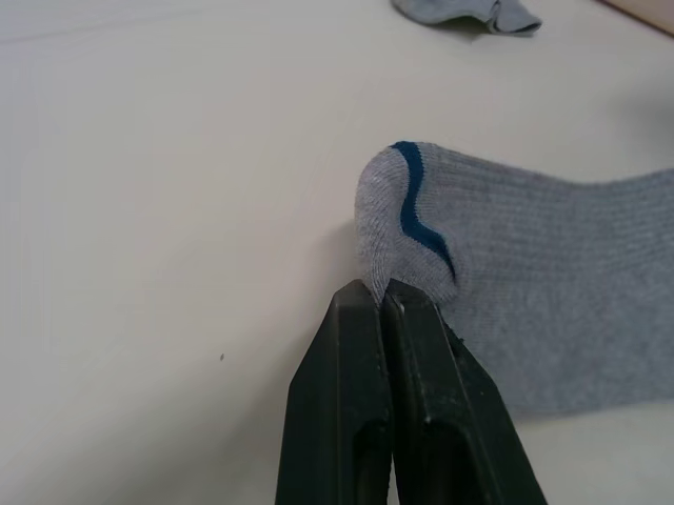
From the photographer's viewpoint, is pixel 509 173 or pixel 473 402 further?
pixel 509 173

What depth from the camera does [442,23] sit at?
0.872 feet

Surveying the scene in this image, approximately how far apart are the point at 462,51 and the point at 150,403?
243 millimetres

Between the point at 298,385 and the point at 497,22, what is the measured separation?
287 mm

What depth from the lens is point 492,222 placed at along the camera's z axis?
0.12 m

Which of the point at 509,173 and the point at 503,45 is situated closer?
the point at 509,173

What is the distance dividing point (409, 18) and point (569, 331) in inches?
8.84

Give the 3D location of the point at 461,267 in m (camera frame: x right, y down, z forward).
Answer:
(0.035, 0.005, 0.113)

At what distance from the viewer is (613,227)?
134mm

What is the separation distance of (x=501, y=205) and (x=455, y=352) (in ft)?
0.21

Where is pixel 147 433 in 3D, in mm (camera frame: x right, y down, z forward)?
(-43, 43, 98)

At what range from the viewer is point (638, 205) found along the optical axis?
5.45 inches

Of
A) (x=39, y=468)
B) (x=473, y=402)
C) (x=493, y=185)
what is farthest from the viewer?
(x=493, y=185)

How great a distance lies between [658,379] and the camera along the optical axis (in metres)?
0.12

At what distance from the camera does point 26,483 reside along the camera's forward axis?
0.297 feet

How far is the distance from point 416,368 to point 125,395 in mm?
77

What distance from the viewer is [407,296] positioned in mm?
79

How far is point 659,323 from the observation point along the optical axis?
0.411 feet

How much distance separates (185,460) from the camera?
9.6 cm

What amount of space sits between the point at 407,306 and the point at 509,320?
5.6 cm

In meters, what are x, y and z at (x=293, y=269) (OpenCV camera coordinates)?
(-0.012, 0.006, 0.129)

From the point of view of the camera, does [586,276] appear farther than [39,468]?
Yes

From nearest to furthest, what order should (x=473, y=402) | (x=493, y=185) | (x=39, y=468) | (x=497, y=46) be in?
(x=473, y=402) < (x=39, y=468) < (x=493, y=185) < (x=497, y=46)
